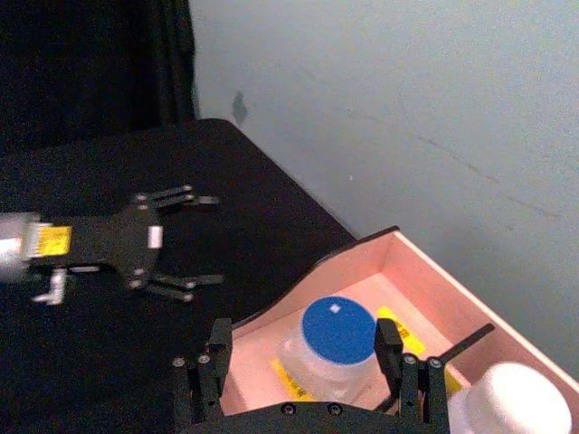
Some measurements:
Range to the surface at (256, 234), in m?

0.51 m.

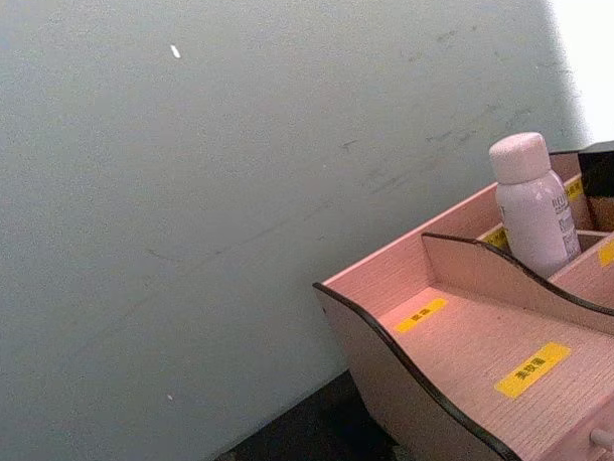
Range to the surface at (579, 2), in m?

0.46 m.

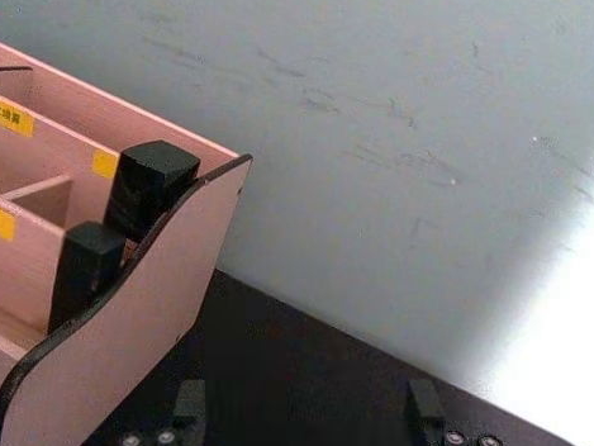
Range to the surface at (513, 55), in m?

0.35 m.

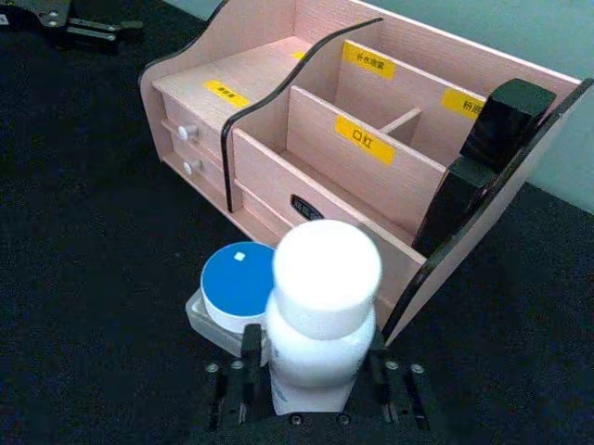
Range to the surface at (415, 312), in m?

0.26 m.

